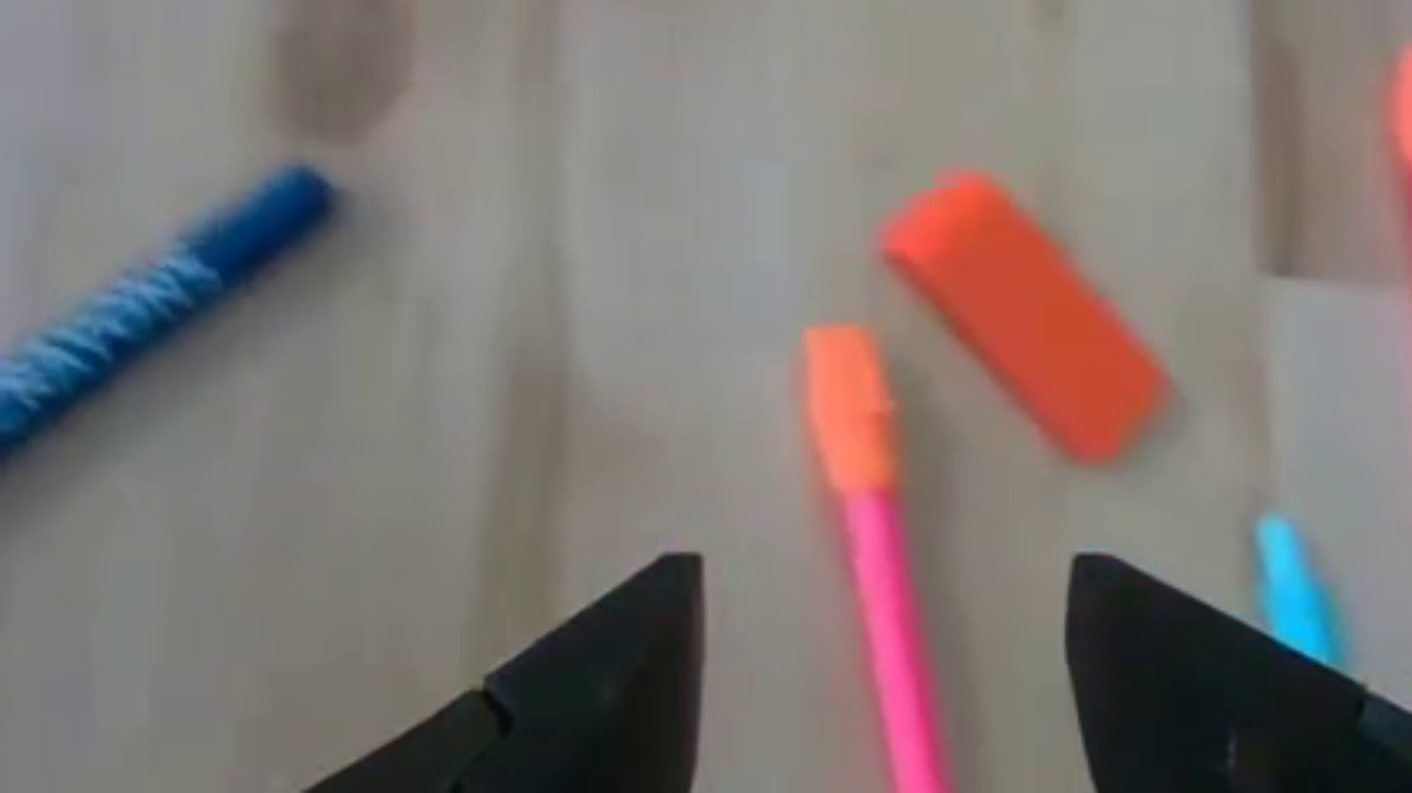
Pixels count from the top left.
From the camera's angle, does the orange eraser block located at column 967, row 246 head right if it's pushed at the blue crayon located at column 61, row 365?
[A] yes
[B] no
B
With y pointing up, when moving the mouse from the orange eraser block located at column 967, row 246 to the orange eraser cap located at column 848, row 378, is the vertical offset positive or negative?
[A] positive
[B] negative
B
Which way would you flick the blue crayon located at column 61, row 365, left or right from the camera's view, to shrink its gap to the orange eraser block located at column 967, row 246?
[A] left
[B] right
B
